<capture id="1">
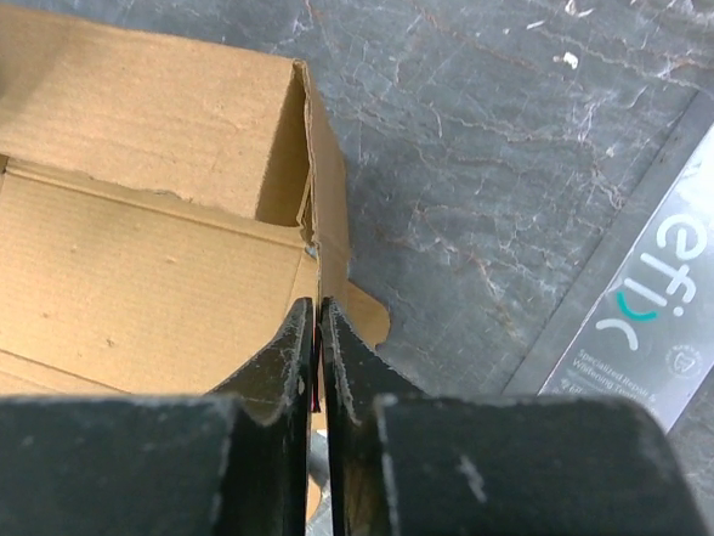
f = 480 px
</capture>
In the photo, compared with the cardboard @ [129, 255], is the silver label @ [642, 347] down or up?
Down.
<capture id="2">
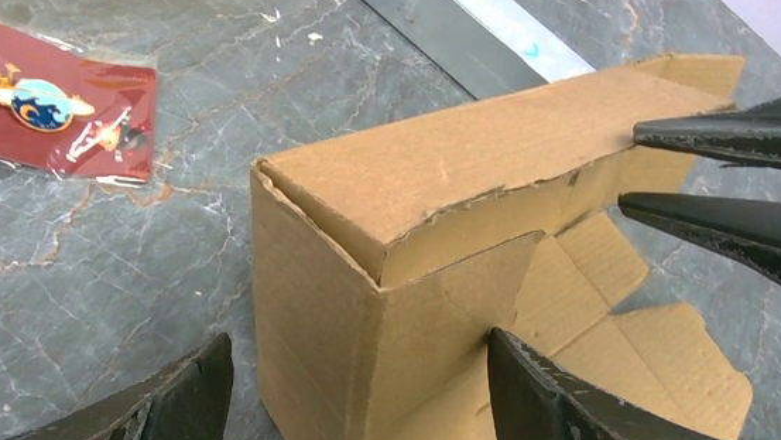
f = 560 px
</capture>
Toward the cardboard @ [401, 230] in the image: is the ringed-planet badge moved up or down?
Down.
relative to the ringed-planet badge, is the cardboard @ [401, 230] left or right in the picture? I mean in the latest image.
Right.
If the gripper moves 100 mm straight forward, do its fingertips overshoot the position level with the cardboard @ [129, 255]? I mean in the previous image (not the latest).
Yep.
